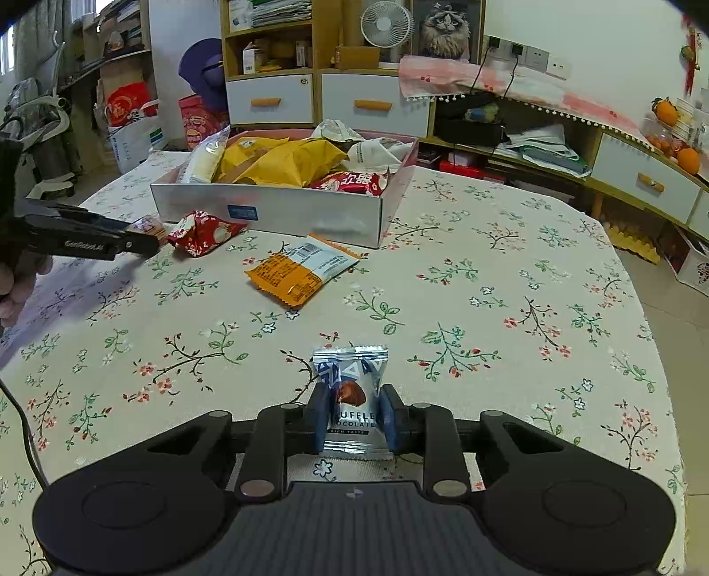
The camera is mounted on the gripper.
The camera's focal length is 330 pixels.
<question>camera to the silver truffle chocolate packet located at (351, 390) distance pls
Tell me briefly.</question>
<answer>The silver truffle chocolate packet located at (351, 390) sits about 5.0 inches away.</answer>
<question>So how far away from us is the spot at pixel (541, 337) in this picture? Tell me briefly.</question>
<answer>The spot at pixel (541, 337) sits about 7.9 inches away.</answer>
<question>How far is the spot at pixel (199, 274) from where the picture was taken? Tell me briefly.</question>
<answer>The depth is 9.4 inches.</answer>
